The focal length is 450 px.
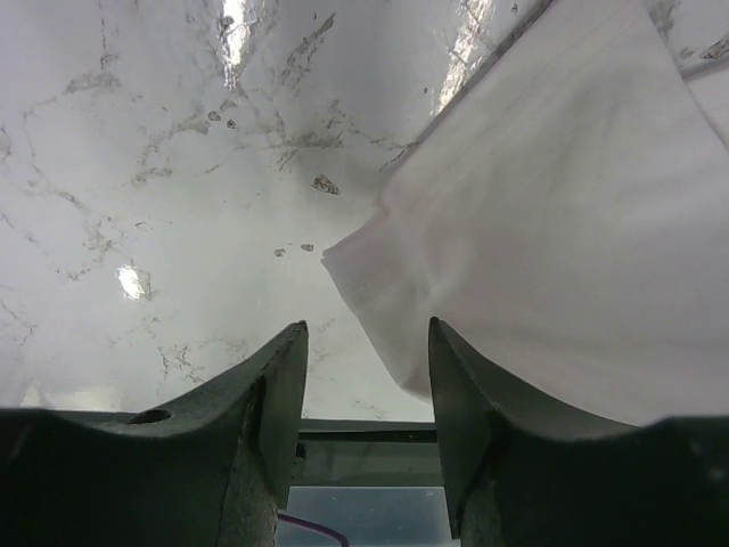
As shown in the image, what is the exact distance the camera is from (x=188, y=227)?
17.5cm

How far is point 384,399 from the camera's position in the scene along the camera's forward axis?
304 millimetres

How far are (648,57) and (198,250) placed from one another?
0.17 metres

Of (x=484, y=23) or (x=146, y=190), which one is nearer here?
(x=484, y=23)

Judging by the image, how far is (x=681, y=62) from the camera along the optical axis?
131mm

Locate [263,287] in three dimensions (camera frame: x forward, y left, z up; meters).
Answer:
(0.206, 0.050, -0.006)

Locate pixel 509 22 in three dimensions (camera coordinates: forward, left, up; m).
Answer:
(0.121, -0.038, 0.069)

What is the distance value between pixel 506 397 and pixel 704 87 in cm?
12.5

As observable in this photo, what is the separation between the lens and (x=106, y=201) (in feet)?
0.54

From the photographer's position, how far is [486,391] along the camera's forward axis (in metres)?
0.09

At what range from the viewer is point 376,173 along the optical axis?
159 millimetres

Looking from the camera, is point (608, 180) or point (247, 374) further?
point (608, 180)

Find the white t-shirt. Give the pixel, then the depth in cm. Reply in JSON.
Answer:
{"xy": [535, 215], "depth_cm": 16.7}

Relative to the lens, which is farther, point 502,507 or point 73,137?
point 73,137

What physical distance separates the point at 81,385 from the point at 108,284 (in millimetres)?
115

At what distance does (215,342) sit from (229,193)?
0.11 metres

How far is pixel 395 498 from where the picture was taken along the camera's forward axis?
49.3cm

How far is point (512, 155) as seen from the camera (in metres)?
0.15
